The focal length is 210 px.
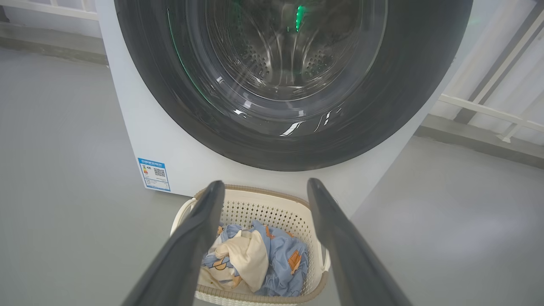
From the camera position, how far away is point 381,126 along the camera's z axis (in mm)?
351

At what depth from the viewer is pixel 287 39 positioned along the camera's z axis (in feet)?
1.20

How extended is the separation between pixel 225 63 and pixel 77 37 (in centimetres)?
139.9

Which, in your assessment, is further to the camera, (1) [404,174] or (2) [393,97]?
(1) [404,174]

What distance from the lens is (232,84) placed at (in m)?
0.41

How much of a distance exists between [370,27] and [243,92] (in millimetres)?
238

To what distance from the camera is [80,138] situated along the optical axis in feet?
2.31

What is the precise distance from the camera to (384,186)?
800mm

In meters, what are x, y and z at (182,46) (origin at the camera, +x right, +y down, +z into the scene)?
(-0.139, -0.163, 0.337)

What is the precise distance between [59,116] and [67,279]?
64.6 cm

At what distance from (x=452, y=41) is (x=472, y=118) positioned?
1.47 m

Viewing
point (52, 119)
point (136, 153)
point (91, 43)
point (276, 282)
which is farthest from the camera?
point (91, 43)

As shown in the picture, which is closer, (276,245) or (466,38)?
(466,38)

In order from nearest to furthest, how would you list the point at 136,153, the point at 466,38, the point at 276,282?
1. the point at 466,38
2. the point at 276,282
3. the point at 136,153

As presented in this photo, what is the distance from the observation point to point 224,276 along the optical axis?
401 mm

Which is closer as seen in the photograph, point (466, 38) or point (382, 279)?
point (382, 279)

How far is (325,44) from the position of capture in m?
0.36

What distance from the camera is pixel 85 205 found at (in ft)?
1.75

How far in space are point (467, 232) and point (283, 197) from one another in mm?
688

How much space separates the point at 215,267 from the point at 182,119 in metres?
0.29

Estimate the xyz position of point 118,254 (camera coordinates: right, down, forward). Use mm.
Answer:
(-335, 234, 462)

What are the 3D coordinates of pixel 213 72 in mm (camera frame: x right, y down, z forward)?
(-101, -136, 381)

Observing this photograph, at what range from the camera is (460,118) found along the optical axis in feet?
4.32
